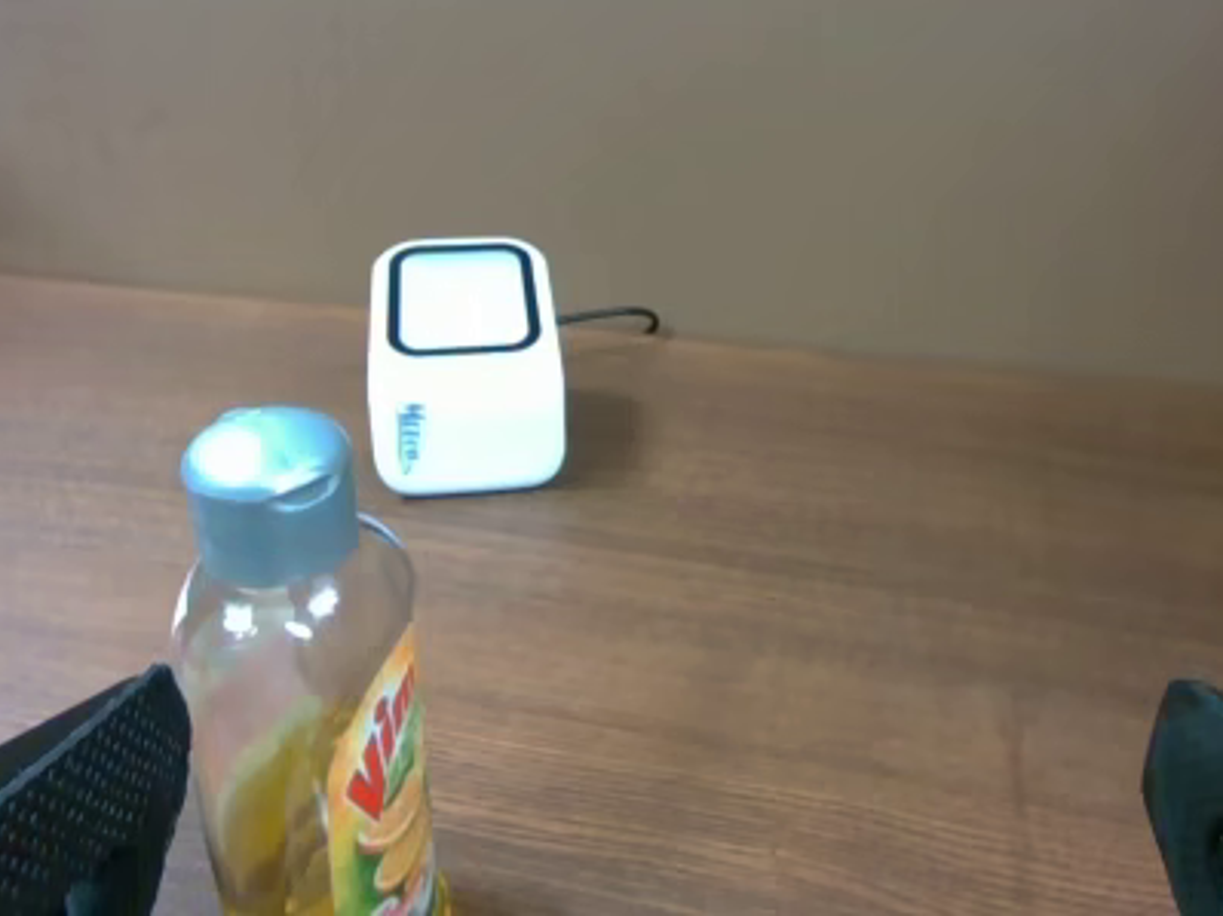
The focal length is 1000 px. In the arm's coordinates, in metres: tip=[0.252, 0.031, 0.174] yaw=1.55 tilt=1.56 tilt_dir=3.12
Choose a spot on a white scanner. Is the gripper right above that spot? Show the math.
White scanner: pixel (470, 396)
Where the gripper would land: below the picture
Offset right in the picture ≈ -0.087 m
Offset up in the picture ≈ 0.332 m
Picture right, in the arm's axes = (cos(yaw), sin(yaw)) = (cos(1.55), sin(1.55)) = (0.021, 1.000)
Picture up, in the arm's axes = (-sin(yaw), cos(yaw)) = (-1.000, 0.021)
Move = offset right × picture right + offset up × picture up = -0.087 × (0.021, 1.000) + 0.332 × (-1.000, 0.021) = (-0.334, -0.080) m
Goal = tip + move = (0.252, 0.031) + (-0.334, -0.080) = (-0.082, -0.049) m
Length of the move = √((-0.334)² + (-0.080)²) = 0.343 m
Lined up (within 0.02 m)? 0.343 ≥ 0.02, so no
